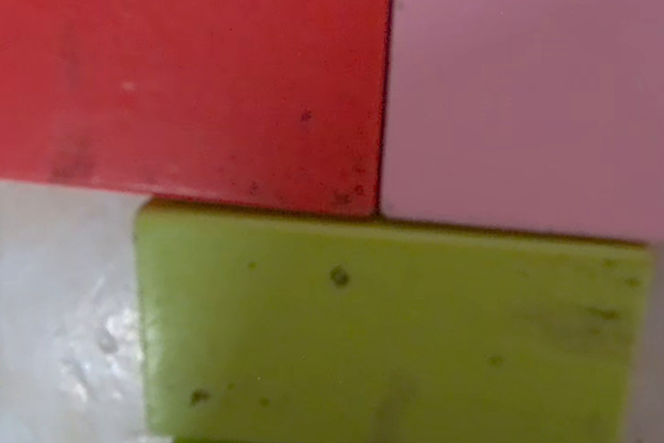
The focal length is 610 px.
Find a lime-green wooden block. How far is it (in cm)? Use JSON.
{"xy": [326, 335], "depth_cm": 7.3}
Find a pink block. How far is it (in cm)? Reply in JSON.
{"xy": [630, 89], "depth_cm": 6.3}
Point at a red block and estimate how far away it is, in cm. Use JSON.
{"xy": [85, 39], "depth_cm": 6.6}
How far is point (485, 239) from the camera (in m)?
0.069
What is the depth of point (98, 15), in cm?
6.5
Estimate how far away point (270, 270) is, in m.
0.071
